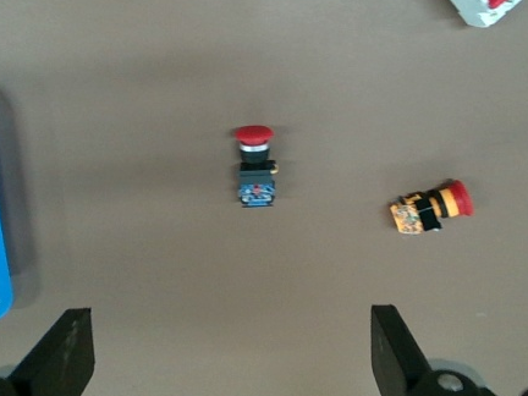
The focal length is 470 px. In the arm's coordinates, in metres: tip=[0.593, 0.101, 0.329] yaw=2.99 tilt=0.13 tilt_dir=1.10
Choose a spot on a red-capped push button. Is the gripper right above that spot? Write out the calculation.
Red-capped push button: pixel (257, 168)
Where the gripper would land: (262, 125)
Error right in the picture ≈ -0.006 m
Error up in the picture ≈ -0.041 m
Picture right, in the arm's axes = (cos(yaw), sin(yaw)) = (cos(2.99), sin(2.99)) = (-0.989, 0.151)
Picture up, in the arm's axes = (-sin(yaw), cos(yaw)) = (-0.151, -0.989)
Move = error right × picture right + error up × picture up = -0.006 × (-0.989, 0.151) + (-0.041) × (-0.151, -0.989) = (0.012, 0.040) m
New position = tip + move = (0.593, 0.101) + (0.012, 0.040) = (0.605, 0.141) m
Length of the move = √(0.012² + 0.040²) = 0.042 m
Lined up (within 0.02 m)? 0.042 ≥ 0.02, so no
